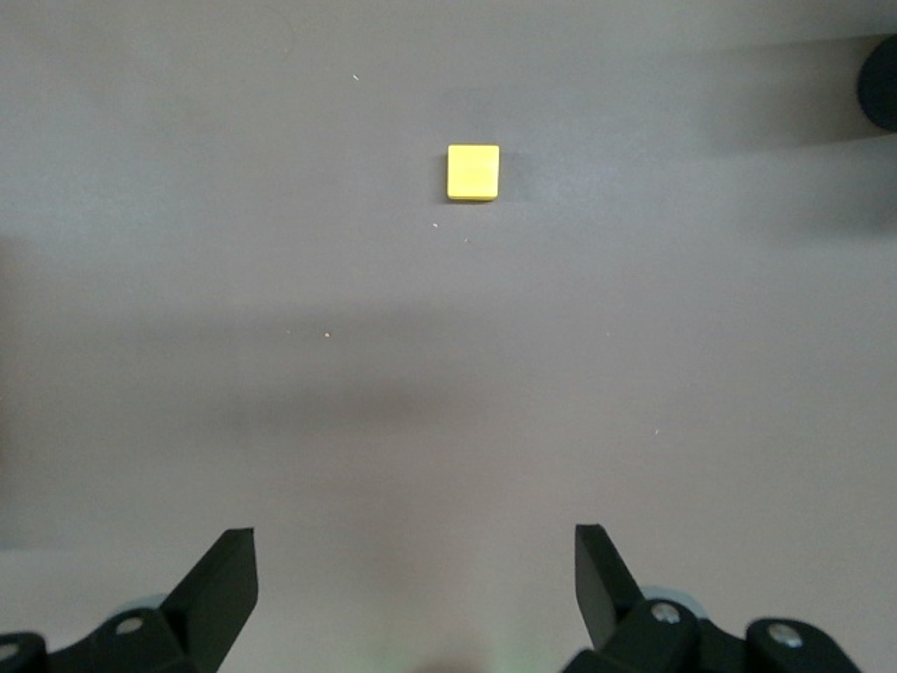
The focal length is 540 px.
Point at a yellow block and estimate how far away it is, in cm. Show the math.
Pixel: (471, 161)
Opposite edges: (473, 145), (473, 199)
Size in pixels = 199 − 145 = 54 px
True size ≈ 5.2 cm
Distance from the camera = focal length × true size / size in pixels = 540 × 5.2 / 54 = 52.0 cm
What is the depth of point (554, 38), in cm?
54.9
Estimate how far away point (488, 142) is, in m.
0.571
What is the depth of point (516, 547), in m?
0.658
